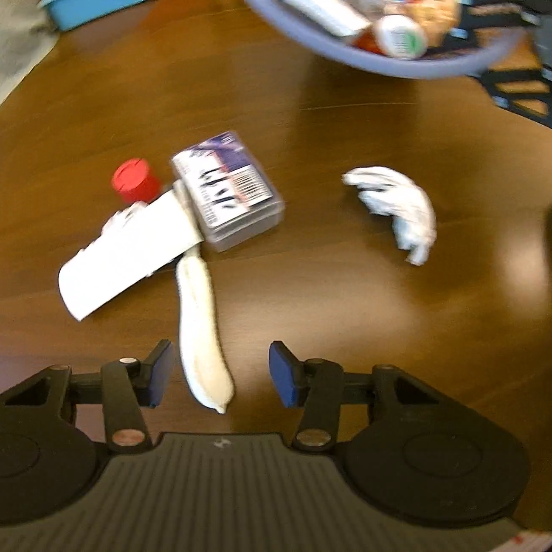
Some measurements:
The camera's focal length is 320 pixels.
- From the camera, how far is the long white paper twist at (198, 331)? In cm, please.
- Roughly 19.0cm from the viewpoint.
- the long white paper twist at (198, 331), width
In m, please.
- Probably around 0.024m.
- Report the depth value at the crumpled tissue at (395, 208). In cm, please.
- The crumpled tissue at (395, 208) sits about 17.3cm away.
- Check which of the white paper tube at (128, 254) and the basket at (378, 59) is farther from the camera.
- The white paper tube is the farther one.
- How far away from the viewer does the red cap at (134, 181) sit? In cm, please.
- Somewhere near 22.3cm.
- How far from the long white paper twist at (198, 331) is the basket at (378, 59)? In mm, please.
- It's about 206mm.
